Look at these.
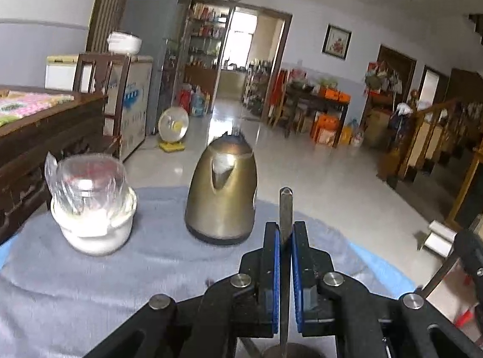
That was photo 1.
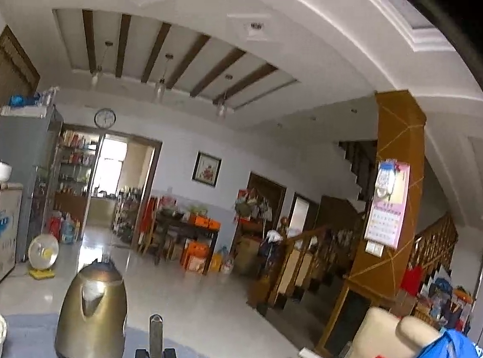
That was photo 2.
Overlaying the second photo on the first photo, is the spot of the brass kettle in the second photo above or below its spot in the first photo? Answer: below
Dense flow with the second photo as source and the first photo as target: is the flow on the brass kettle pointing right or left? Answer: right
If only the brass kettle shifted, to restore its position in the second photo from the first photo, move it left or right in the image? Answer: left
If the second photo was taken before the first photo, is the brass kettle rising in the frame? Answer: yes
